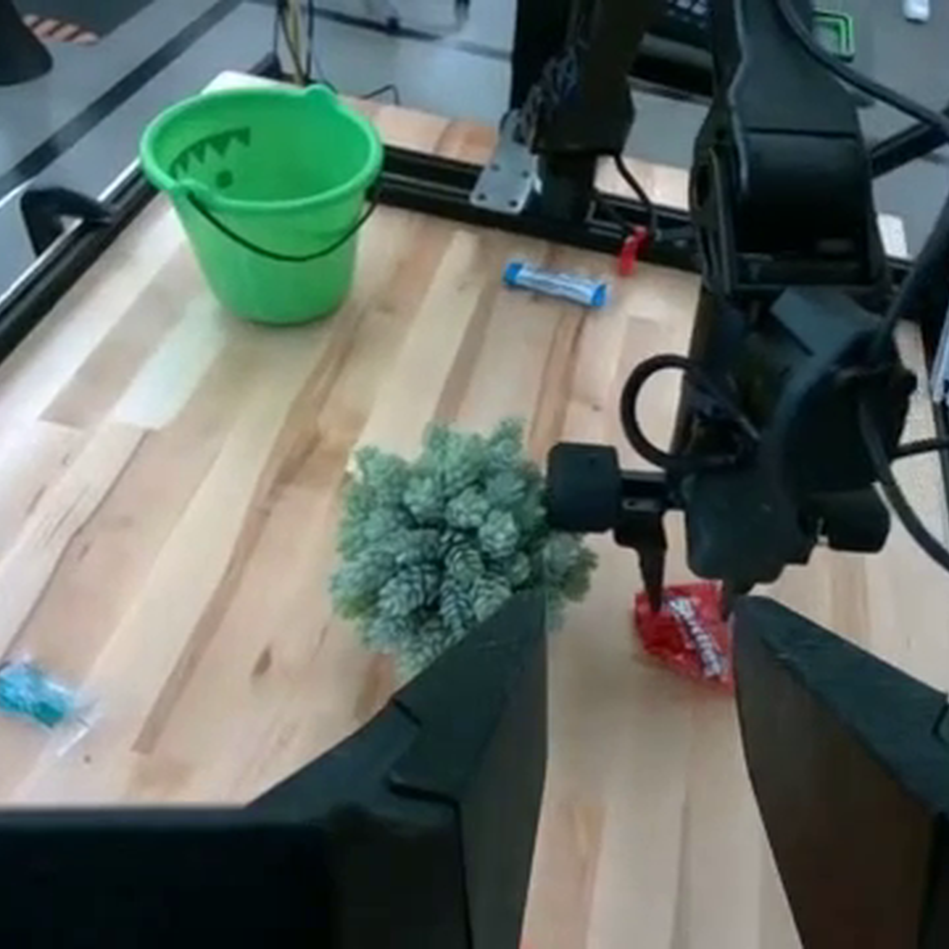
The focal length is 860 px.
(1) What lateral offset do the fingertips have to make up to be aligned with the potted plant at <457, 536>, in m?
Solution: left by 0.067
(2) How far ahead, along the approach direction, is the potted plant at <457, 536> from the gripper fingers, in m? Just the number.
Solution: 0.303
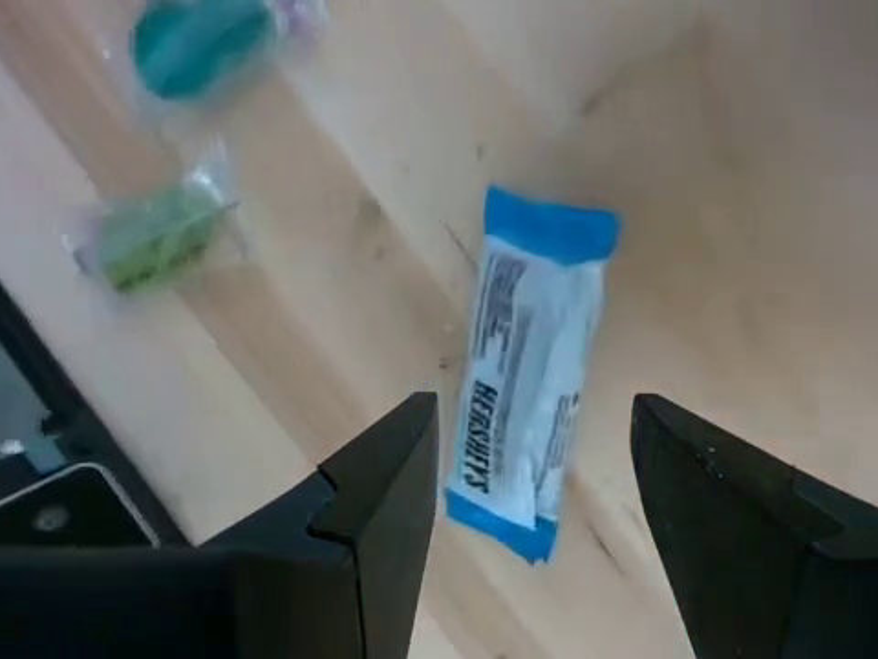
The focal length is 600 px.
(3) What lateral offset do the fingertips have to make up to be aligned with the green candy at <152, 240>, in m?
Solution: left by 0.116
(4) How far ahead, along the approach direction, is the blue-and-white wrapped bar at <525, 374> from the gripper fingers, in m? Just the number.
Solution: 0.033
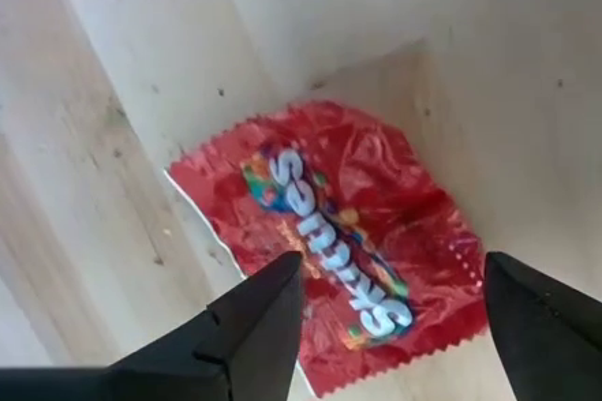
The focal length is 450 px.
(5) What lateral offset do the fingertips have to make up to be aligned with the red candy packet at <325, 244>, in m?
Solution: left by 0.021
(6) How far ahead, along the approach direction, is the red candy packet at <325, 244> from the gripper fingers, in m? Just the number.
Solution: 0.012
